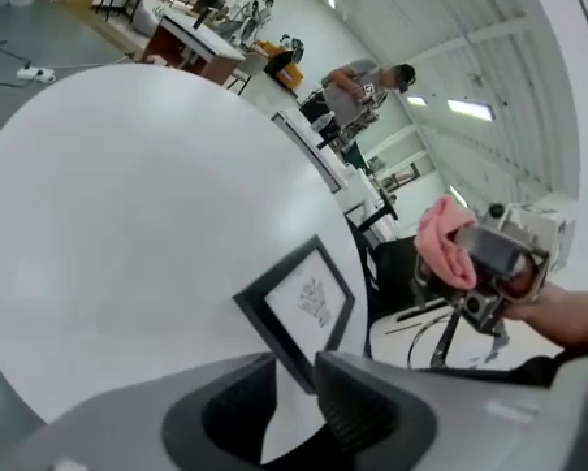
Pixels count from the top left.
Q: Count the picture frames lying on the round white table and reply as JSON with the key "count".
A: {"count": 1}
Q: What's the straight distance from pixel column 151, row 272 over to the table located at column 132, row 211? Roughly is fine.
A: Approximately 5 cm.
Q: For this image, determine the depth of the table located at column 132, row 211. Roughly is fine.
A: Approximately 12 cm.
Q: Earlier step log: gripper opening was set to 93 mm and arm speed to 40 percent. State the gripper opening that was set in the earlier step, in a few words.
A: 93 mm
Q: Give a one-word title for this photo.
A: Workshop
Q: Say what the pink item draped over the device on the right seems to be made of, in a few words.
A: Soft cloth or fabric
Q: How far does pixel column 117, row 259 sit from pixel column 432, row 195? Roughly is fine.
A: Approximately 707 cm.
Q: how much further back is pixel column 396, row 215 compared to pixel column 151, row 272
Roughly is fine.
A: Approximately 103 cm.
